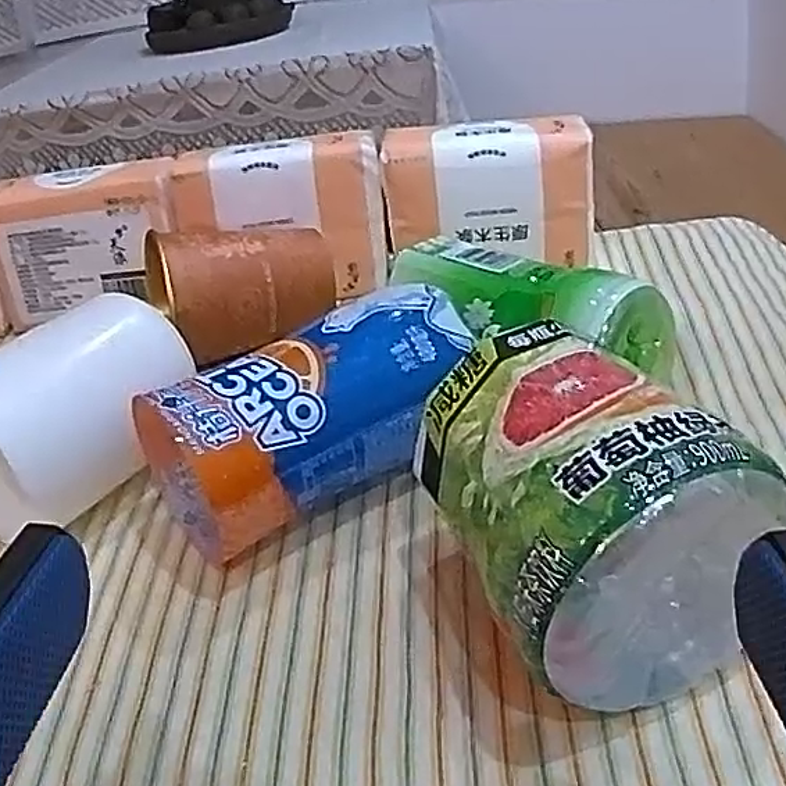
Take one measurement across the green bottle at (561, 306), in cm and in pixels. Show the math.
True span ≈ 12.7 cm
Opposite edges: (391, 264), (673, 334)
Span in the image = √((673 - 391)² + (334 - 264)²) = 291 px
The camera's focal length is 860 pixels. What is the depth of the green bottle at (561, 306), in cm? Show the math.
Depth = focal length · true span / span in the image = 860 · 12.7 / 291 = 37.5 cm
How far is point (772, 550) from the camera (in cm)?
10.3
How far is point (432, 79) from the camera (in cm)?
108.4
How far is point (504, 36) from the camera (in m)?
1.762
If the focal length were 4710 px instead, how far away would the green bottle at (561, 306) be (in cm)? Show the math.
Depth = focal length · true span / span in the image = 4710 · 12.7 / 291 = 205.6 cm
